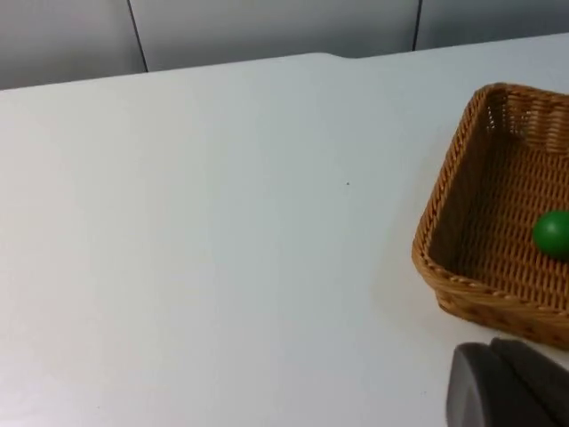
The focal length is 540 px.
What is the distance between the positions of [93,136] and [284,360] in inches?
14.79

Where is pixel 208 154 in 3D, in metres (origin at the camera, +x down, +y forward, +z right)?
(-0.079, 0.622, -0.090)

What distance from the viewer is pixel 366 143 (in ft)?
2.06

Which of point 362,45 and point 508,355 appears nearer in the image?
point 508,355

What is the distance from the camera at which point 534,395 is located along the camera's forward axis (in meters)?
0.09

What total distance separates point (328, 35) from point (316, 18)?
3.2 centimetres

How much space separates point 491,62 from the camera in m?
0.74

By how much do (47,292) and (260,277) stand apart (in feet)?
0.63

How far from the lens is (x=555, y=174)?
0.57 m

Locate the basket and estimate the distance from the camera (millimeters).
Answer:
[484, 298], 396 millimeters

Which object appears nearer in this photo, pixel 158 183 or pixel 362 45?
pixel 158 183

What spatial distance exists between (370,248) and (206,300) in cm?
16.1

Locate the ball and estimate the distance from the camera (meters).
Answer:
(553, 233), 0.470 meters

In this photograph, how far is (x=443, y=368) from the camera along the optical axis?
432 mm

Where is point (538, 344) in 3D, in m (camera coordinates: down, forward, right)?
(0.097, 0.442, 0.201)

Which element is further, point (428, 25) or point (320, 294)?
point (428, 25)

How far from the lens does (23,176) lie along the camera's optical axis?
605 millimetres

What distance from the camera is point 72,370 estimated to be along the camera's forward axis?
44.3cm

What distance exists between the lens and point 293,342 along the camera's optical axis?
1.487ft
